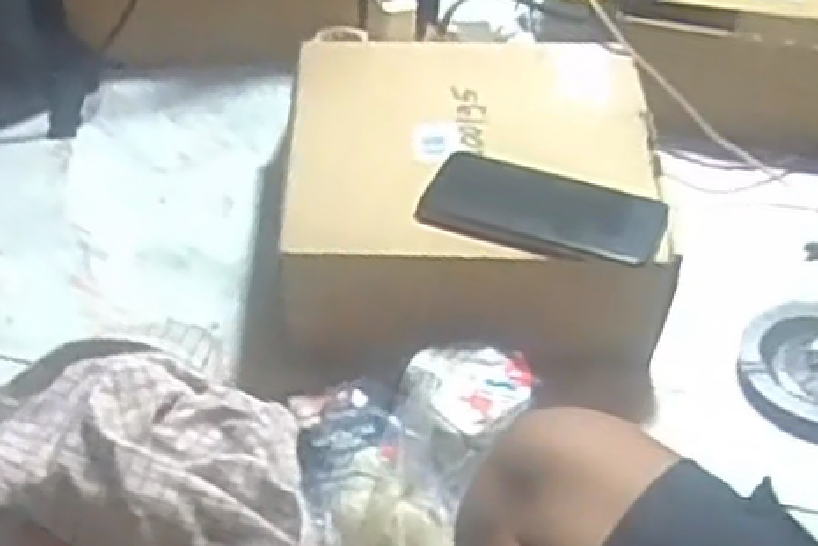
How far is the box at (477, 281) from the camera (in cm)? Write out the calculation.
Opposite edges: (277, 253), (680, 255)
Real size ≈ 29.2 cm
Apparent size = √((680 - 277)² + (255 - 253)²) = 403 px
Focal length ≈ 1200 px
Depth = focal length · real size / apparent size = 1200 · 29.2 / 403 = 86.9 cm
